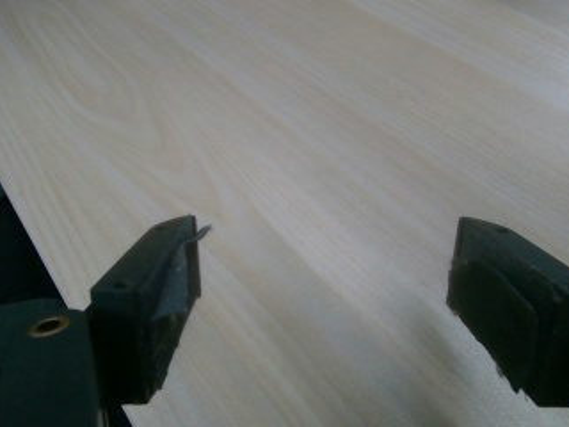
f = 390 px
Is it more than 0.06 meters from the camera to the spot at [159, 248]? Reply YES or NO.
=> YES
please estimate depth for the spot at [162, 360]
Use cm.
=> Somewhere near 7.5 centimeters.
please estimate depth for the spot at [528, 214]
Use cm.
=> I'd estimate 13.4 centimeters.
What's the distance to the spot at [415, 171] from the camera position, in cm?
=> 14.8 centimeters or so.
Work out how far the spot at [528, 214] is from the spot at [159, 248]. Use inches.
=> Around 4.9 inches.
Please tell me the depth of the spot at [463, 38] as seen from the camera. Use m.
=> Around 0.182 meters.
